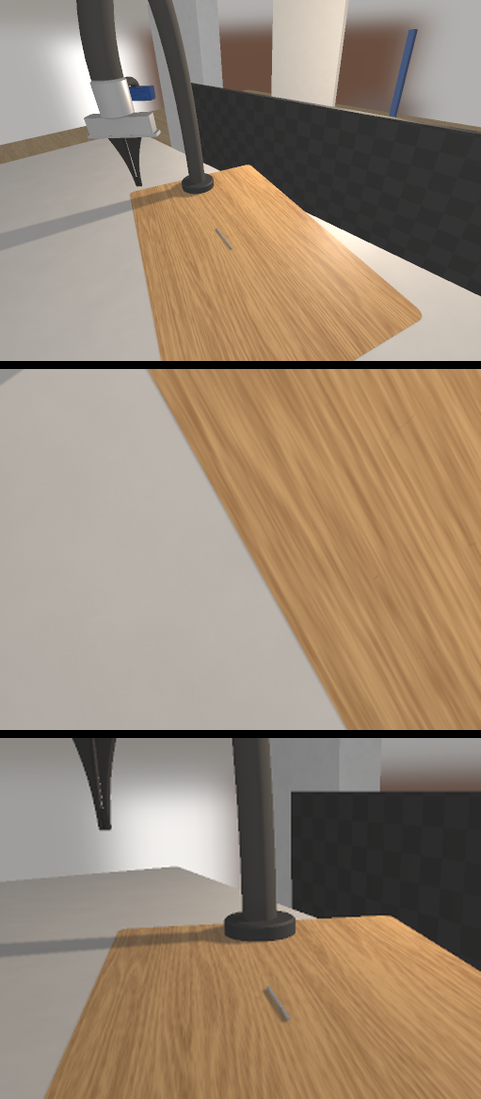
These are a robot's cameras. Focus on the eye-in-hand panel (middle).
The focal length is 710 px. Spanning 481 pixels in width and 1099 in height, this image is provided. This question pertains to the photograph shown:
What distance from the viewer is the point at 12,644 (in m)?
0.310

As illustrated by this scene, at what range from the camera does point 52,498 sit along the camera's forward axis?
300 millimetres

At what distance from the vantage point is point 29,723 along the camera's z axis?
312mm

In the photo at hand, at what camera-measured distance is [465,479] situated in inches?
10.47
